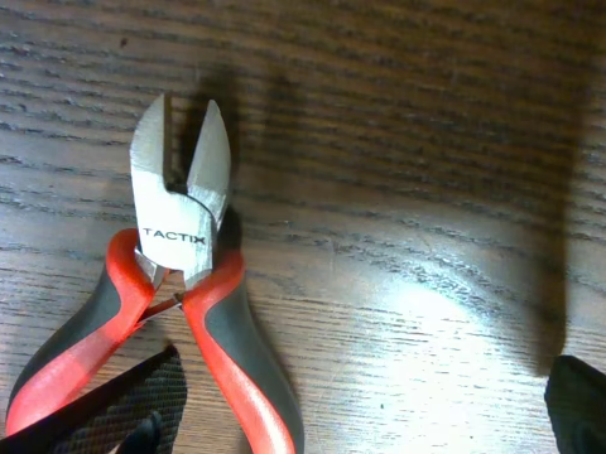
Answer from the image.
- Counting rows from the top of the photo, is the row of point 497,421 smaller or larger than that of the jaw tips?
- larger
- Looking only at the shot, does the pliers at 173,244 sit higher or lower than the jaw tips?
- higher
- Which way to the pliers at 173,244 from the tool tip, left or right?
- left
